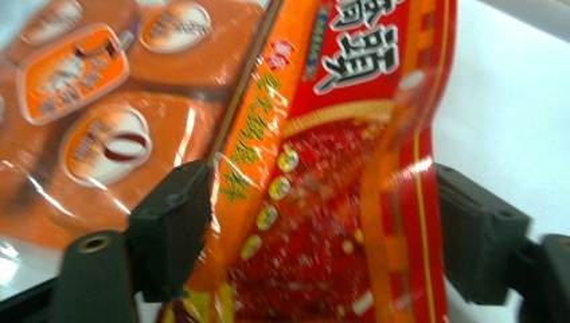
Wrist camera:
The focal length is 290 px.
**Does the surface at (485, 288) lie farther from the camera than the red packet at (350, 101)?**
no

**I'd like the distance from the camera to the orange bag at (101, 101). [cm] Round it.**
13 centimetres.

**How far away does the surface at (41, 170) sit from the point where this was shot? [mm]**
Maybe 117 millimetres.

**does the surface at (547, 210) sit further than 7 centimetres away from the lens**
yes

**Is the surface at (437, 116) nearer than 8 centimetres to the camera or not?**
no

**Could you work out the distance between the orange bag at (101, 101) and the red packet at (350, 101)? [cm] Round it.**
About 11 centimetres, straight-line.

